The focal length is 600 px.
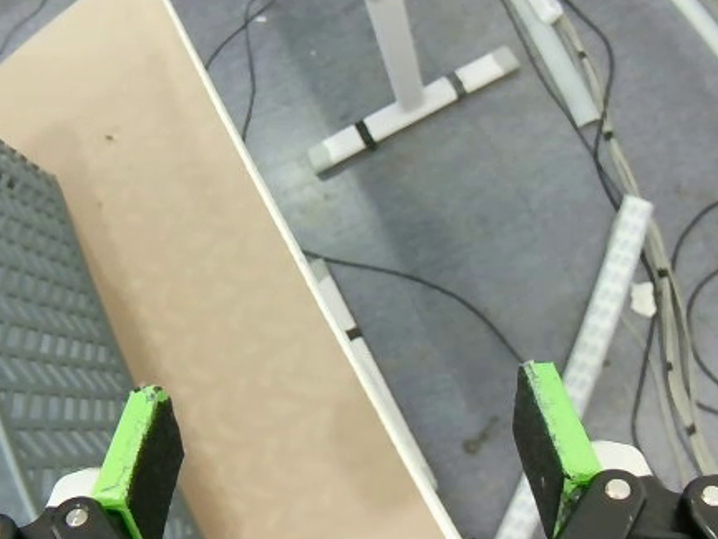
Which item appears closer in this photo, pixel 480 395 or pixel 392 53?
pixel 392 53

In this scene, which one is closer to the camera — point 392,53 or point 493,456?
point 392,53

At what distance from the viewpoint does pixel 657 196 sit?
1142 mm

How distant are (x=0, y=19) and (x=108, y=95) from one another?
6.003 feet

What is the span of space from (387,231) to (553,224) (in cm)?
34.2

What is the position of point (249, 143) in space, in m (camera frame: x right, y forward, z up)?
(-0.253, 1.354, 0.290)

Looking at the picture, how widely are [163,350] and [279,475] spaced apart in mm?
94

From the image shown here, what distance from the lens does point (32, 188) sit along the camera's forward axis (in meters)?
0.313

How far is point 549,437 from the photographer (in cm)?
10.9

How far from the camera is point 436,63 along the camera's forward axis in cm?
130.0

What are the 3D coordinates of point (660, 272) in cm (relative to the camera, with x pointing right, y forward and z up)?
(60.9, 111.2, -0.9)

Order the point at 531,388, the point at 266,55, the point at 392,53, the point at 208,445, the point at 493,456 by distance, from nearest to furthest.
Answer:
the point at 531,388
the point at 208,445
the point at 392,53
the point at 493,456
the point at 266,55

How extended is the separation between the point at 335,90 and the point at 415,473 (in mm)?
1177

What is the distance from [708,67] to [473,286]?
0.758 meters

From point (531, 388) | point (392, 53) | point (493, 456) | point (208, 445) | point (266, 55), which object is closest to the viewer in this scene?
point (531, 388)

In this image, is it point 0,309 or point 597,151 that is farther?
point 597,151

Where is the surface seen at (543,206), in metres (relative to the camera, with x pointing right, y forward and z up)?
(0.376, 1.188, 0.128)

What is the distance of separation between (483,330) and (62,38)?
953 mm

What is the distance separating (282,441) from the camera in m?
0.294

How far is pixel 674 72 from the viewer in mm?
1180

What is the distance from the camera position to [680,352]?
1.077 metres

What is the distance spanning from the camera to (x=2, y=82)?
0.397 metres

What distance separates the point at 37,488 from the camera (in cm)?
19.3
